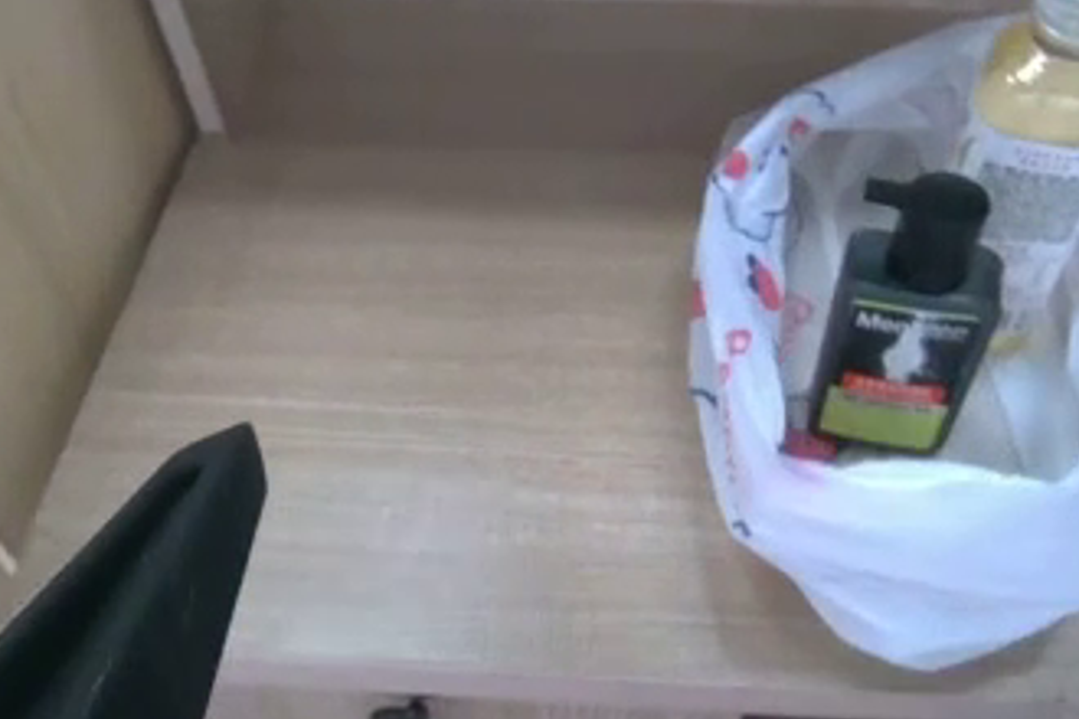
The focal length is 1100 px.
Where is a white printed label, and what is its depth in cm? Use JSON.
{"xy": [1038, 174], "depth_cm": 43.3}
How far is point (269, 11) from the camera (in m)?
0.678
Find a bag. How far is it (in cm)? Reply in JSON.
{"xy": [943, 550], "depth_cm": 37.9}
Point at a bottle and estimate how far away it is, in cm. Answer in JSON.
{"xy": [913, 302], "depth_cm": 41.2}
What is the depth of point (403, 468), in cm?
48.8
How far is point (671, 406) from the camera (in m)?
0.505
